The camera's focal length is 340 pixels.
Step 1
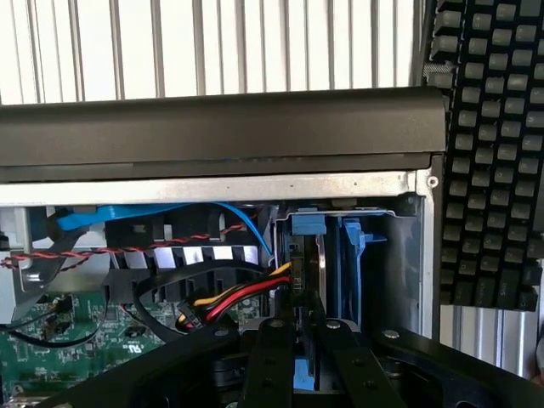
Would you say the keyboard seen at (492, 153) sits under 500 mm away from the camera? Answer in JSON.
{"result": true}
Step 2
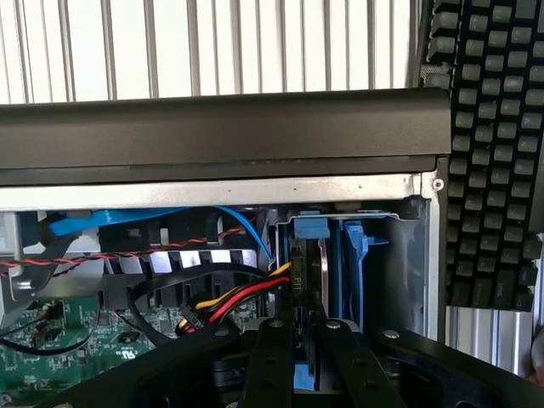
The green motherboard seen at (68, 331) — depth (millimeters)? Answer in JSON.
{"result_mm": 315}
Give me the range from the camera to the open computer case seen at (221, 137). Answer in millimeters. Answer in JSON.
{"result_mm": 142}
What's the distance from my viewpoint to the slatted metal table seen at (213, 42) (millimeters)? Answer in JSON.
{"result_mm": 312}
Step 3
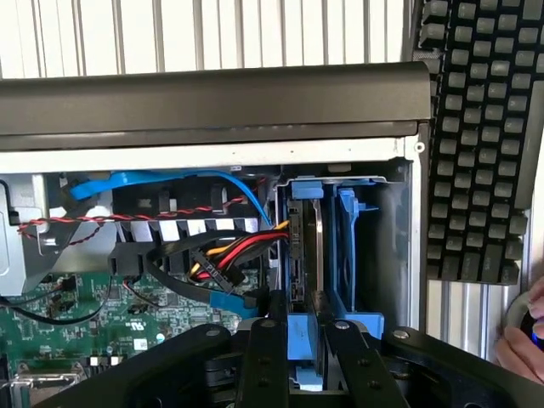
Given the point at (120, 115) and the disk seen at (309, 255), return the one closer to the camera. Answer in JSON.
{"result": "point at (120, 115)"}
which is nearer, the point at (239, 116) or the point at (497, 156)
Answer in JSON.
{"result": "point at (239, 116)"}
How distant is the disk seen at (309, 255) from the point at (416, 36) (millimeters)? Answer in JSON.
{"result_mm": 242}
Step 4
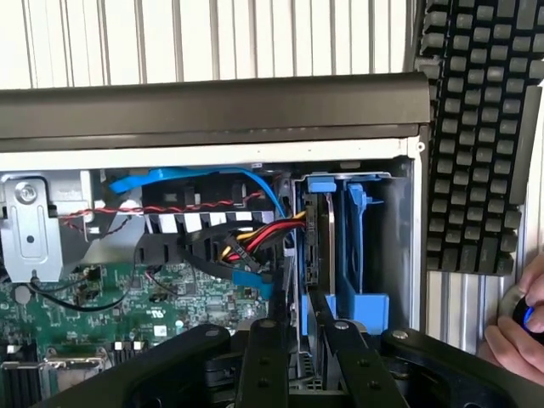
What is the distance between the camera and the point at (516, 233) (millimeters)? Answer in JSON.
{"result_mm": 331}
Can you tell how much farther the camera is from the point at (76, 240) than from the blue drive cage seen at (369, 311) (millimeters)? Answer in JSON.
{"result_mm": 79}
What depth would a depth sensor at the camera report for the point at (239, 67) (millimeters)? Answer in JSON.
{"result_mm": 357}
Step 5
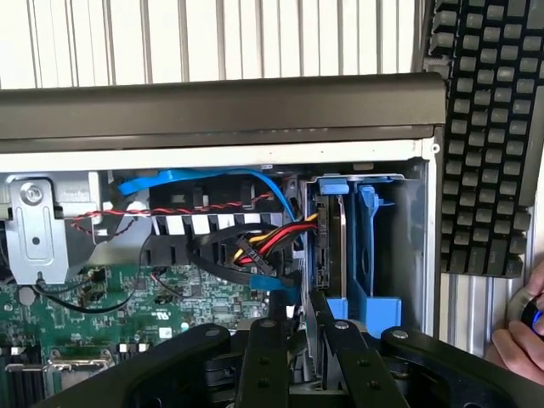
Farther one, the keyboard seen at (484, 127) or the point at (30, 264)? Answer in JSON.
{"result": "keyboard seen at (484, 127)"}
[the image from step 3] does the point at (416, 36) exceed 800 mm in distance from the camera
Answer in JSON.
{"result": false}
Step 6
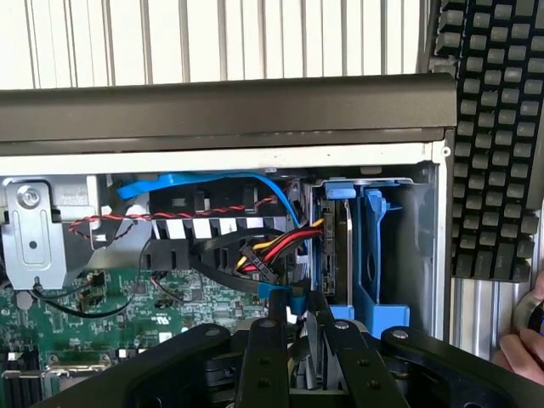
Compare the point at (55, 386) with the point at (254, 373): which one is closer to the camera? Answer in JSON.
{"result": "point at (254, 373)"}
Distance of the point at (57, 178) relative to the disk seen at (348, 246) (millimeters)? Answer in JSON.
{"result_mm": 223}
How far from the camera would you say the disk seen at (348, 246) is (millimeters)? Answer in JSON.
{"result_mm": 205}
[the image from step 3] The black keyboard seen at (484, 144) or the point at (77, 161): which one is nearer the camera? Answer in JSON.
{"result": "point at (77, 161)"}
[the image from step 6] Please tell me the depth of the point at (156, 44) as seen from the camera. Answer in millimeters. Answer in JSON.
{"result_mm": 347}
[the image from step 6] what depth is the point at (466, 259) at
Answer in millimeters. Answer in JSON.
{"result_mm": 324}
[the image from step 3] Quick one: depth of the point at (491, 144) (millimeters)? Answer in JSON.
{"result_mm": 299}
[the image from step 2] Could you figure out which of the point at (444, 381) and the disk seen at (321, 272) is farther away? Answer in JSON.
{"result": "disk seen at (321, 272)"}
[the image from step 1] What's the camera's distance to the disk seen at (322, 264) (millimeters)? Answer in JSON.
{"result_mm": 171}
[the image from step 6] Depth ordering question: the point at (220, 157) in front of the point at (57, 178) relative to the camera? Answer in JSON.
{"result": true}
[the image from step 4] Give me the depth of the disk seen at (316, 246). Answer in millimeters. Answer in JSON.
{"result_mm": 211}
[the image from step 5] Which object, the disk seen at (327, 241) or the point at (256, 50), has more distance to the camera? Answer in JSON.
{"result": "point at (256, 50)"}
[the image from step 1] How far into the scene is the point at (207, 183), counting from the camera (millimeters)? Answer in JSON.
{"result_mm": 150}
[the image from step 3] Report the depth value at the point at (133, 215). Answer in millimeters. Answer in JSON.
{"result_mm": 238}
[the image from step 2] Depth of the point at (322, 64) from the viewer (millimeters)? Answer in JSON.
{"result_mm": 312}
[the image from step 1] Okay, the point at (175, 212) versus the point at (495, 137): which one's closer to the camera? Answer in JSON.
{"result": "point at (175, 212)"}
